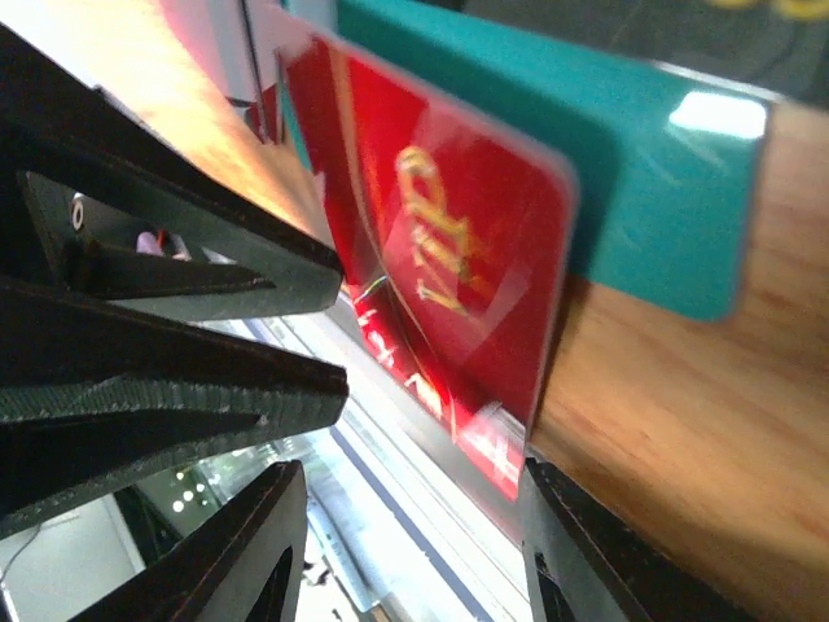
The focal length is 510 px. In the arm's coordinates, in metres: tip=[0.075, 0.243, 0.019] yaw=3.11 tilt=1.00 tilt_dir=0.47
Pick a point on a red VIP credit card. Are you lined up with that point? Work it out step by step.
Red VIP credit card: pixel (450, 210)
Where the gripper would land if it went straight down: (479, 440)
Gap right in the picture ≈ -0.011 m
Gap up in the picture ≈ 0.052 m
Picture right, in the arm's axes = (cos(yaw), sin(yaw)) = (cos(3.11), sin(3.11)) = (-1.000, 0.032)
Picture up, in the arm's axes = (-sin(yaw), cos(yaw)) = (-0.032, -1.000)
Move = gap right * picture right + gap up * picture up = -0.011 * (-1.000, 0.032) + 0.052 * (-0.032, -1.000) = (0.009, -0.052) m
Goal = tip + move = (0.075, 0.243) + (0.009, -0.052) = (0.084, 0.191) m
Length of the move = sqrt(0.009^2 + (-0.052)^2) = 0.053 m
Lined up (within 0.02 m)? 0.053 >= 0.02, so no
